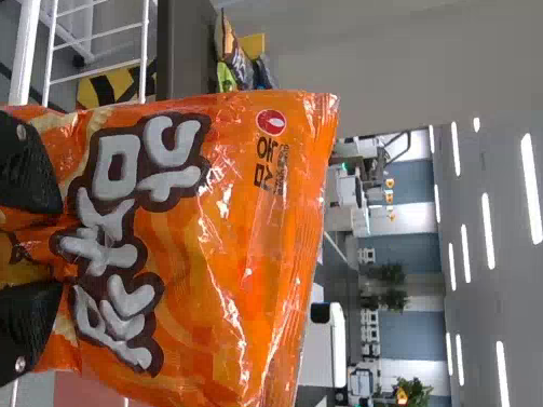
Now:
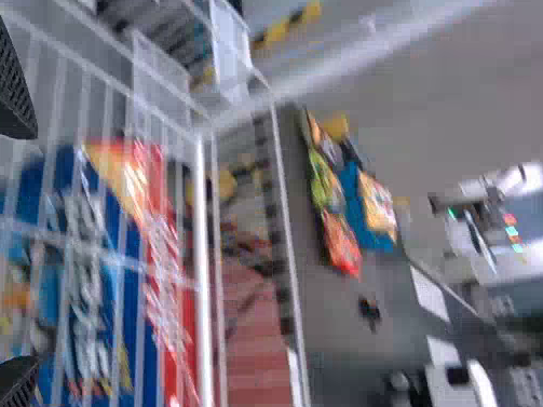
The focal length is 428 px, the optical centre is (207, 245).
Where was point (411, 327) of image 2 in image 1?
hidden
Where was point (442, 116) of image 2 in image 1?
[358, 57]
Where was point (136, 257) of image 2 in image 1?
out of view
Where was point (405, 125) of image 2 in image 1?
[321, 59]
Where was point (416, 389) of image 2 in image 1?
hidden
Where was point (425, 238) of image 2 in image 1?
hidden
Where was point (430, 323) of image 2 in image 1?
hidden
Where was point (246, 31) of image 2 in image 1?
out of view
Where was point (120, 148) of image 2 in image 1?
out of view
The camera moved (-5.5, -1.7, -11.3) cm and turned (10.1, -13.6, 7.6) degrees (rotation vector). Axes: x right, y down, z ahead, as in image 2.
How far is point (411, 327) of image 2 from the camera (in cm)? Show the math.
Same point in image 1: hidden, so can't triangulate
Depth ≈ 472.5 cm
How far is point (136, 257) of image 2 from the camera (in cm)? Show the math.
Same point in image 1: out of view, so can't triangulate
Depth ≈ 38.0 cm
